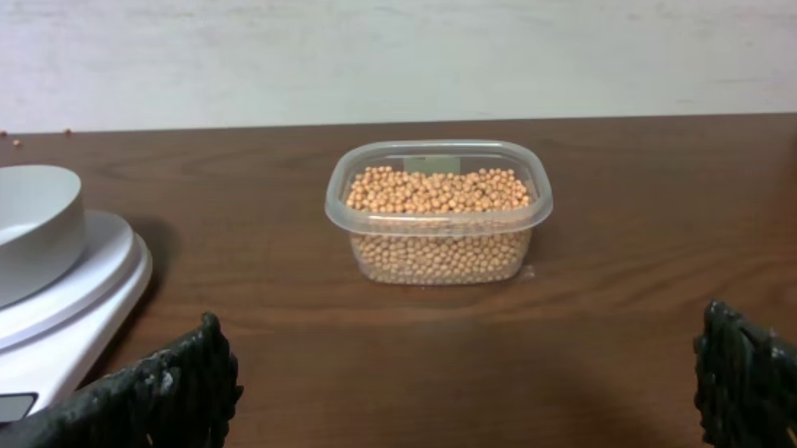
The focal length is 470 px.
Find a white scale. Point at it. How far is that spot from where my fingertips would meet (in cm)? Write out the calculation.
Where the fingertips would meet: at (454, 367), depth ~ 9.5 cm
White scale: at (55, 326), depth ~ 28.6 cm
Ahead = object depth - fingertip depth = 28.6 - 9.5 = 19.1 cm
Right of the fingertips ~ -24.5 cm
Down from the fingertips ~ 4.6 cm
Straight-line distance = sqrt(ahead**2 + right**2 + down**2) = sqrt(19.1**2 + (-24.5)**2 + 4.6**2) = 31.4 cm
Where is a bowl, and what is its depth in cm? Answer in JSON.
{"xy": [39, 190], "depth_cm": 32.9}
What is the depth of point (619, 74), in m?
0.606
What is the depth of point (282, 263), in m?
0.378
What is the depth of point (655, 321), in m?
0.318
